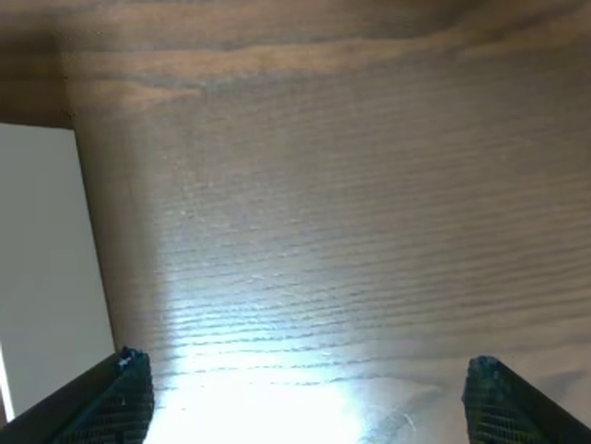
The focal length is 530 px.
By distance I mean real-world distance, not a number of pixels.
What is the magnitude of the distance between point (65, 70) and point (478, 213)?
23.4 centimetres

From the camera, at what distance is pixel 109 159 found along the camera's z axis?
28.3cm

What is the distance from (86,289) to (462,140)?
0.209m

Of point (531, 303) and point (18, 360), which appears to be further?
point (531, 303)

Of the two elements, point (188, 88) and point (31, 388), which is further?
point (188, 88)

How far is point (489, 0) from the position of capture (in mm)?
269

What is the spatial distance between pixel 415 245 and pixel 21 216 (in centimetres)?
19.1

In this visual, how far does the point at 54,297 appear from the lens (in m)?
0.232

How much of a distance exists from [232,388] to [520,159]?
0.661 ft

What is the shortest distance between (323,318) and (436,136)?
0.116 m

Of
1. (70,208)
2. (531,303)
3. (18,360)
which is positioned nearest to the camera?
(18,360)

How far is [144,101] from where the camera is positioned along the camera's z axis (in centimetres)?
27.9

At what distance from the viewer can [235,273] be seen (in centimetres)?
28.9

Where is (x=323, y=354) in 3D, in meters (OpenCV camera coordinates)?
(0.015, 0.073, 0.294)

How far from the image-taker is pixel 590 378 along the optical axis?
29.2 cm

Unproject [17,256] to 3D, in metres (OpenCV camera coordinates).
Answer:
(-0.109, 0.013, 0.207)

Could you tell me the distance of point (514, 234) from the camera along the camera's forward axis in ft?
0.930

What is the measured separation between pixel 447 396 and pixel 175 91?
0.224 m

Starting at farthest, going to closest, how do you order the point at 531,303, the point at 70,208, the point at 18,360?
1. the point at 531,303
2. the point at 70,208
3. the point at 18,360

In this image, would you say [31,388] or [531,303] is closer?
[31,388]

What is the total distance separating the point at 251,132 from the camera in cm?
28.0

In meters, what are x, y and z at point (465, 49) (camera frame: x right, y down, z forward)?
(0.090, -0.091, 0.272)

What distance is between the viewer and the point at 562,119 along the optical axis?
0.904ft
